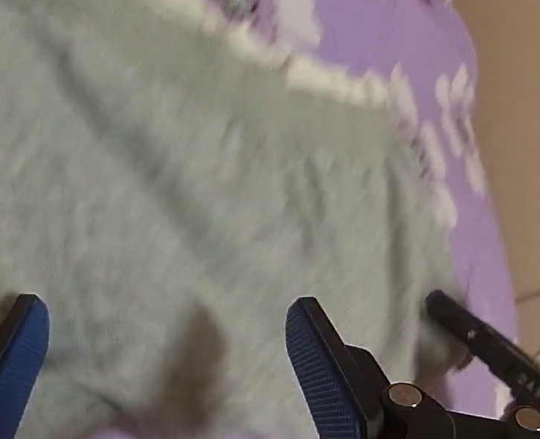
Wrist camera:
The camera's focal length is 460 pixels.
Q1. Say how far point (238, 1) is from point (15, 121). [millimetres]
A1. 234 millimetres

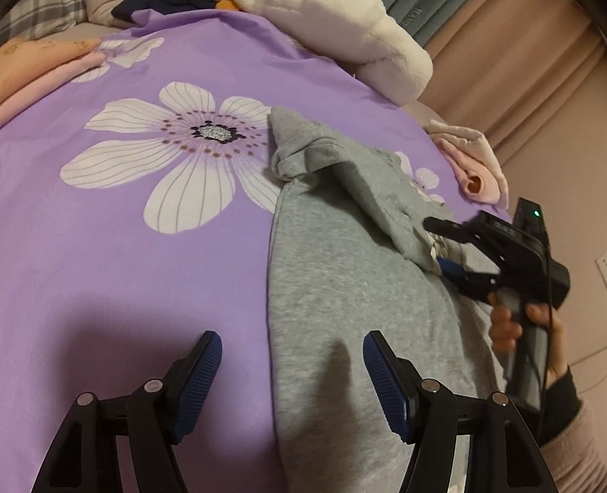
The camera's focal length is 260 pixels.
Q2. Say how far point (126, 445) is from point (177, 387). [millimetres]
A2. 50 millimetres

